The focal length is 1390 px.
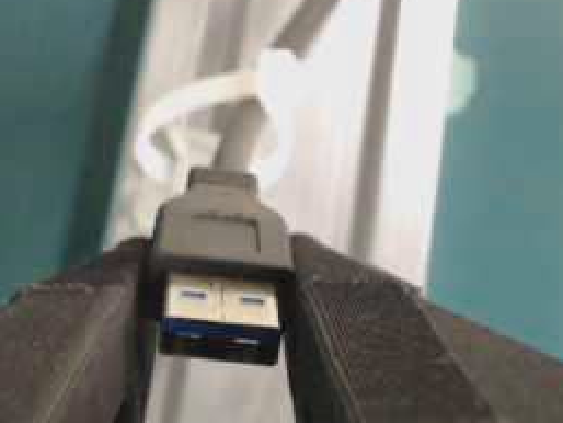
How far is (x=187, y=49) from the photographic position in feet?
0.890

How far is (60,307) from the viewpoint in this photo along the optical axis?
0.121 m

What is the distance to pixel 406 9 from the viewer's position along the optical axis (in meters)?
0.283

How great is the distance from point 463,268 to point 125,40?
85mm

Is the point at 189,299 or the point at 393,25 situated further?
the point at 393,25

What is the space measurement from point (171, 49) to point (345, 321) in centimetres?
15.9

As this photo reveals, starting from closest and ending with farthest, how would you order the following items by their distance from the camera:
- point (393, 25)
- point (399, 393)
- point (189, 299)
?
point (399, 393), point (189, 299), point (393, 25)

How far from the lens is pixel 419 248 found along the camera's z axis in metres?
0.263

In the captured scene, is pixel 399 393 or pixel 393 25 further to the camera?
pixel 393 25

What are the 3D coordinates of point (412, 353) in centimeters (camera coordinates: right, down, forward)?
(1.0, 1.1, 10.7)

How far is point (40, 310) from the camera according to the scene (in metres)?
0.120

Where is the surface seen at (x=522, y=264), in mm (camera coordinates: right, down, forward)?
(49, 11, 287)

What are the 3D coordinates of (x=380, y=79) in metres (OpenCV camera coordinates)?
(0.020, -0.026, 0.279)

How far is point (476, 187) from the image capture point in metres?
0.292

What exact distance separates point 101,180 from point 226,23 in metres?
0.041

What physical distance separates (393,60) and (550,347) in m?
0.066

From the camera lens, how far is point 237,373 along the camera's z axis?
0.251 metres

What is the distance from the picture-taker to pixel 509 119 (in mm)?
299

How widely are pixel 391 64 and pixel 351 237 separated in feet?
0.125

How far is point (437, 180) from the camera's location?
0.883ft

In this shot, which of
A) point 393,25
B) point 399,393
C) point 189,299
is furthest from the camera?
point 393,25
